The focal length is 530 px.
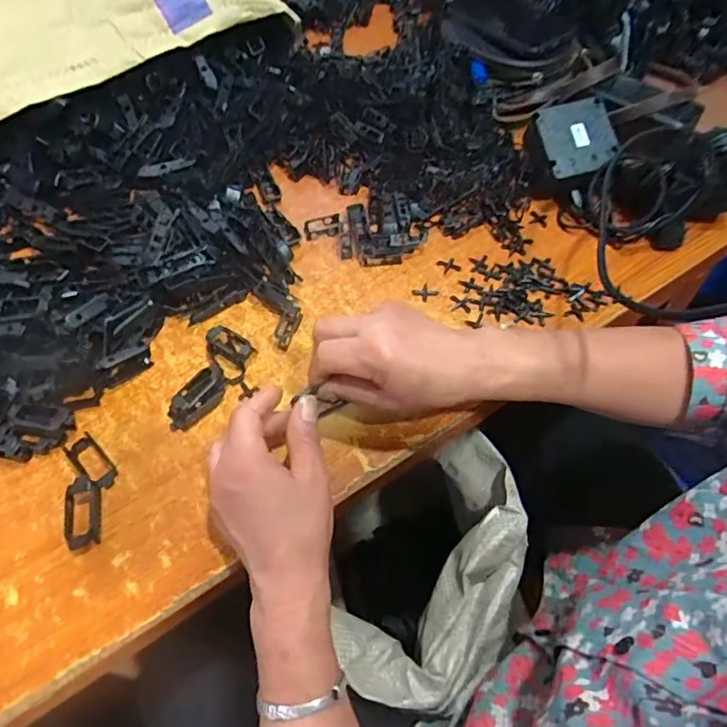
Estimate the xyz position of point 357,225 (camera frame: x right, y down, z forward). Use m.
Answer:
(-0.006, -0.144, 0.555)

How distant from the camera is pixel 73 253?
0.52 meters

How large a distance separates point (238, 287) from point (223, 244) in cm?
4.6

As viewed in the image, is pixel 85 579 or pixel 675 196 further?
pixel 675 196

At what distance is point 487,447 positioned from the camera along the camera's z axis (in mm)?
514

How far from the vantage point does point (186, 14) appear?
0.62m

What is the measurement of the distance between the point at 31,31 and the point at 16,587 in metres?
0.55

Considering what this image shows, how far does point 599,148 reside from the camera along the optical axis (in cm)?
53.7

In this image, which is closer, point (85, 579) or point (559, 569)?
point (85, 579)

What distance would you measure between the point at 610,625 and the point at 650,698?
0.06m

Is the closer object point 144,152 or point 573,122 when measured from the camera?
point 573,122

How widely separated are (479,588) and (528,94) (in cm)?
56.8

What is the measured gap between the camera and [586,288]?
0.50m

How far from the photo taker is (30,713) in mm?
333

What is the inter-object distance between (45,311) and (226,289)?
152mm

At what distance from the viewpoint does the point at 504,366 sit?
37.5 cm

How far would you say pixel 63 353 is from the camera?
44.1 cm

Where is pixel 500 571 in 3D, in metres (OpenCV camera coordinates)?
(0.128, 0.194, 0.497)

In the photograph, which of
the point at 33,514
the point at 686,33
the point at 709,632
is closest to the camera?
the point at 709,632

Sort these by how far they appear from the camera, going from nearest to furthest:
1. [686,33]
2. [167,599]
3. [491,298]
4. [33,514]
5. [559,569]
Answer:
[167,599], [33,514], [491,298], [559,569], [686,33]

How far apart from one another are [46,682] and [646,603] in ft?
1.21

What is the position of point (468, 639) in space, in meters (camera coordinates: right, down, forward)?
(0.095, 0.249, 0.482)

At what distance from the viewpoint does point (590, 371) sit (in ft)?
1.26
